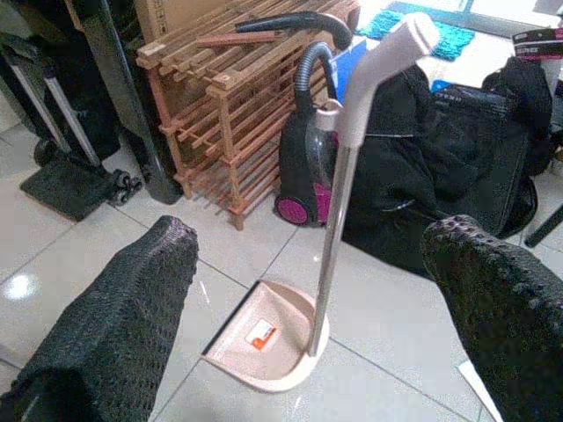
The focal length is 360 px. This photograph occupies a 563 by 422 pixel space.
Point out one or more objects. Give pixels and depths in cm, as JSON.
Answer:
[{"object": "upright dustpan", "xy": [274, 338], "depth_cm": 80.8}]

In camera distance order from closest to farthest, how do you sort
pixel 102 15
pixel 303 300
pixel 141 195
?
pixel 102 15 → pixel 303 300 → pixel 141 195

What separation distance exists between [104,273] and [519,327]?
8.0 centimetres

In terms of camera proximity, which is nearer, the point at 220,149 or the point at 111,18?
the point at 111,18

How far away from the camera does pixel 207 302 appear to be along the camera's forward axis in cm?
87.5

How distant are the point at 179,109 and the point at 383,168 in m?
0.531

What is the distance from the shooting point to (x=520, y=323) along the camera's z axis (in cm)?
6.6

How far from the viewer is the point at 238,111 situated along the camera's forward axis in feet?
2.565

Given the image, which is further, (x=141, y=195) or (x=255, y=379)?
(x=141, y=195)

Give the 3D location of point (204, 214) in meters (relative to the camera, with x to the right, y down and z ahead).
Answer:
(-0.227, 0.018, 1.052)

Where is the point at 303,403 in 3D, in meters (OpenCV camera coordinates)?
(0.043, 0.398, 0.733)

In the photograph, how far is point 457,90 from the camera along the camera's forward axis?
1.004 meters

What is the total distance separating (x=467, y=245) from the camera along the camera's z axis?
8.4cm

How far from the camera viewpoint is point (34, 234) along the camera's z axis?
3.361 feet

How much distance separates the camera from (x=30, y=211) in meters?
1.082

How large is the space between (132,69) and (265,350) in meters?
0.681

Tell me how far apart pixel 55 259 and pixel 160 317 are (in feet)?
3.509

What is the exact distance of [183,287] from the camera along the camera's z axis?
0.307ft
